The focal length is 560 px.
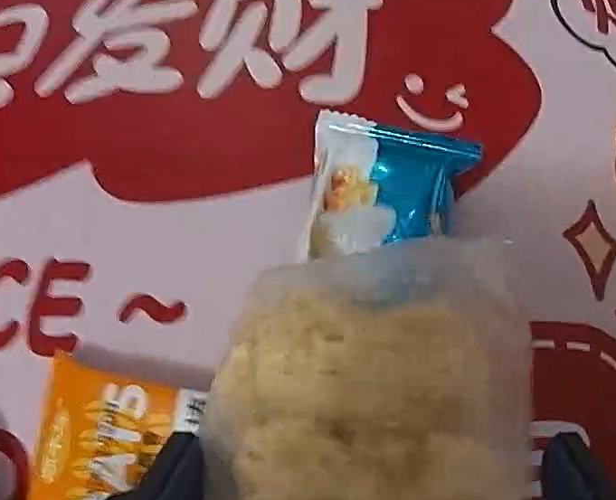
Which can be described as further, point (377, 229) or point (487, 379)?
point (377, 229)

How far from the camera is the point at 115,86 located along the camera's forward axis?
19.5cm

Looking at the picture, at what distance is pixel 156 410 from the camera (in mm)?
122

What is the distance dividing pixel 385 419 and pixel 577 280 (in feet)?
0.29

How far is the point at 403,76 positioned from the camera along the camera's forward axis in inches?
7.39

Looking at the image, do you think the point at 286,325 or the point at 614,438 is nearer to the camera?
the point at 286,325

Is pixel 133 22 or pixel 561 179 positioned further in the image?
pixel 133 22

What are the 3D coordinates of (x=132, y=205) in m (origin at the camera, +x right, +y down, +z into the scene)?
(-0.056, -0.014, 0.170)

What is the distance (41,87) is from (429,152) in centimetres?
15.6

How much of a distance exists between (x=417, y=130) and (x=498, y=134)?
2.8 cm

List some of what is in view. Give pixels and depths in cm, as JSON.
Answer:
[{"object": "blue-and-white packet", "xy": [381, 194], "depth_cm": 14.1}, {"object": "orange packet", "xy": [102, 439], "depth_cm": 11.9}]

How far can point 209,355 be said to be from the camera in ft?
0.48

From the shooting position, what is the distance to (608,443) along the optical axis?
12.7 cm

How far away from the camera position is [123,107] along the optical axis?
0.19m

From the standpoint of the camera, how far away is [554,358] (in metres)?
0.14

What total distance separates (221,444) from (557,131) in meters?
0.15

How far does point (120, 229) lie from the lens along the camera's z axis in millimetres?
166

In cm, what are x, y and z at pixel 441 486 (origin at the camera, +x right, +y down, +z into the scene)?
(2.3, 4.1, 8.8)
